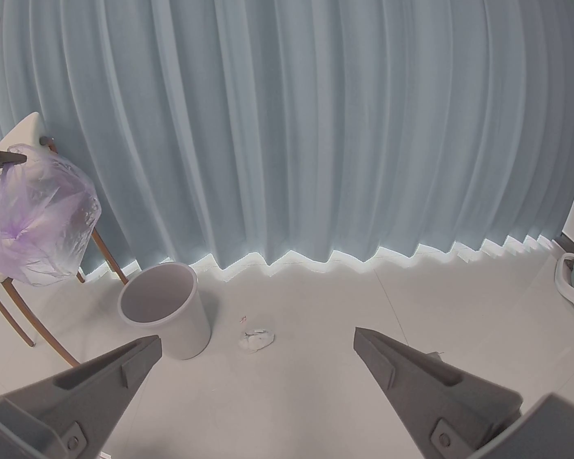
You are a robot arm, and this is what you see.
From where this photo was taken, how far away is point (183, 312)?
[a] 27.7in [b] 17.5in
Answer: b
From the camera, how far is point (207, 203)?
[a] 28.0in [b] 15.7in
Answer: a
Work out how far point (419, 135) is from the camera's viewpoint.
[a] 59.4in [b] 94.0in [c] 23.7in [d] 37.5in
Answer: c
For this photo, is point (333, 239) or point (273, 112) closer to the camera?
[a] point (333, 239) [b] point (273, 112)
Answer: b
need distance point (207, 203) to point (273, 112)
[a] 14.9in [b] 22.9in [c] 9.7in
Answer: a
